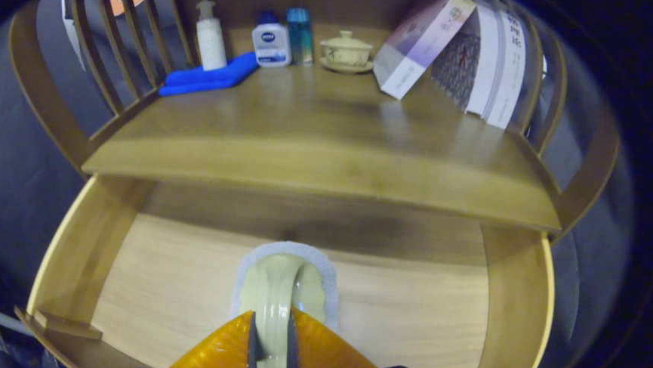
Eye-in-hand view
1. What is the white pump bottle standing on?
A folded blue cloth
2. What's the depth of the wooden drawer at [80, 250] in this frame?
161 millimeters.
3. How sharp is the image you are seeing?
It is somewhat soft and blurry, with dark rounded corners from the wide lens.
4. Could you check if the drawer floor at [411, 310] is closer to the camera than 100 millimeters?
No.
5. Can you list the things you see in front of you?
I see a wooden surface with a blue cloth, a few bottles, a small lidded cup on a saucer and some boxes, above an open drawer with a pale green item between my orange gripper fingers.
6. The lidded tea bowl at [346, 51]: less than 150 millimeters from camera?
No.
7. Please tell me the depth of the folded blue cloth at [210, 77] as seen from the camera.
299 millimeters.
